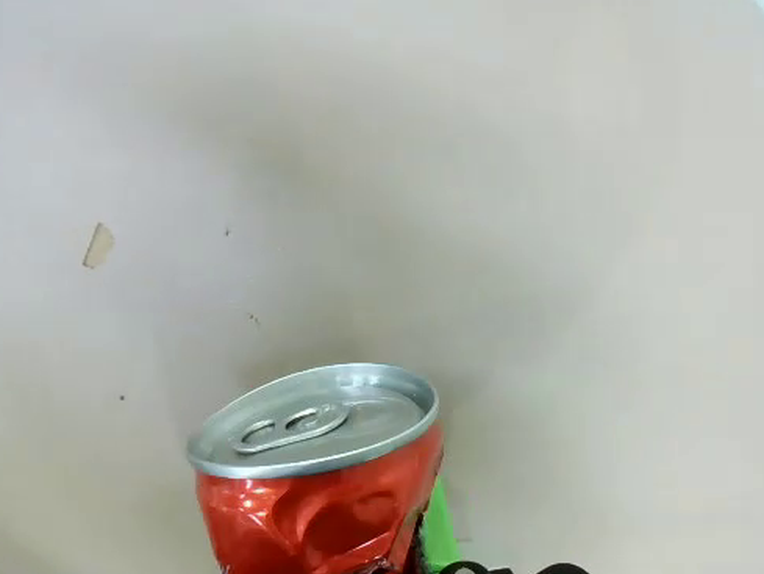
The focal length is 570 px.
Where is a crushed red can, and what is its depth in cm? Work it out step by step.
Position in the image: (316, 465)
Edge pixels: (213, 550), (416, 536)
Span in pixels = √((416 − 213)² + (550 − 536)²) = 203 px
True span ≈ 4.3 cm
Depth = focal length × true span / span in pixels = 570 × 4.3 / 203 = 12.1 cm
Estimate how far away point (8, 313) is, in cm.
14.4
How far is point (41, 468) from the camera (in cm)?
15.8
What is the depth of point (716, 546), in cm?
19.5
